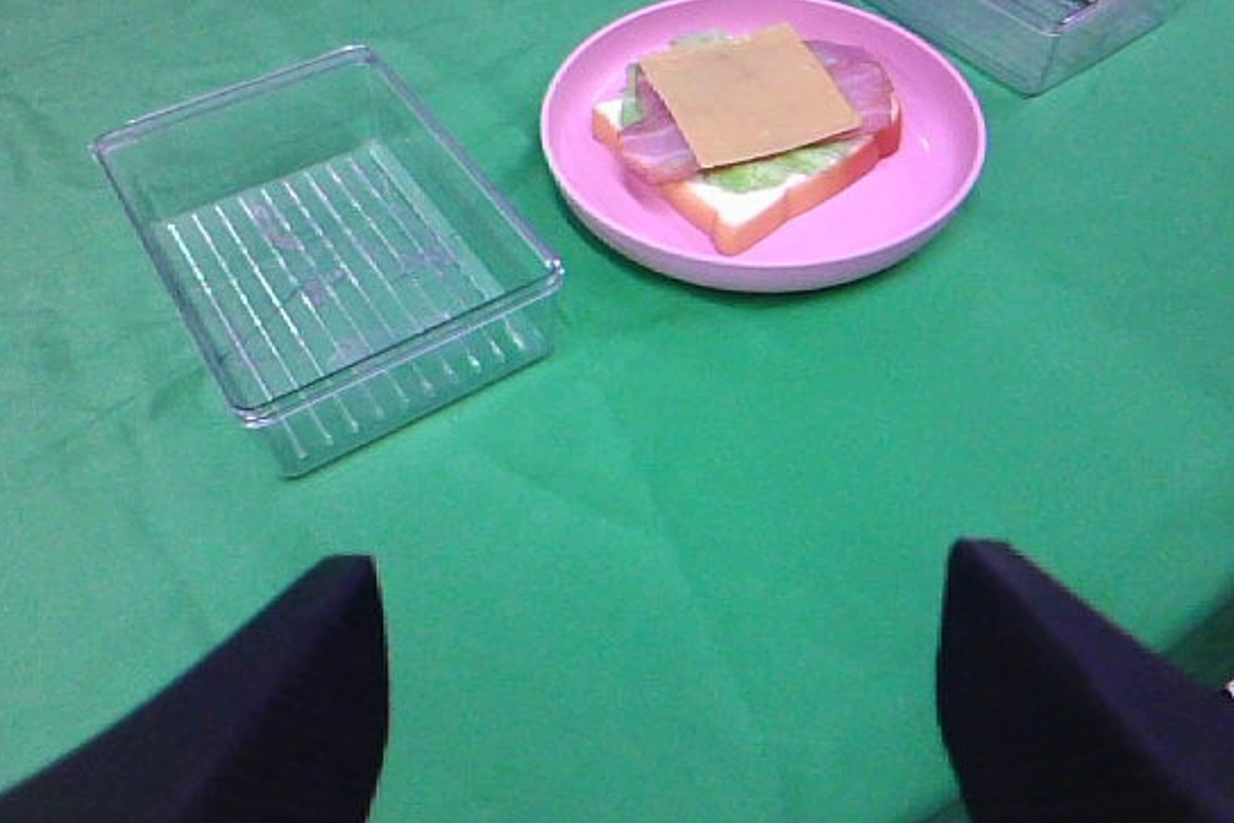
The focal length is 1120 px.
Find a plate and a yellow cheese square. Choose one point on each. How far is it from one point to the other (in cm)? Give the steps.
Plate: at (874, 223), depth ~ 52.3 cm
Yellow cheese square: at (754, 96), depth ~ 54.0 cm
Gap across the image ~ 8.3 cm
Depth gap = 54.0 - 52.3 = 1.7 cm
Straight-line distance = sqrt(gap across the image**2 + depth gap**2) = sqrt(8.3**2 + 1.7**2) = 8.5 cm
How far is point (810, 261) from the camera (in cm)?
46.8
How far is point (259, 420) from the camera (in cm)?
39.7
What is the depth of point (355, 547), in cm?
41.4
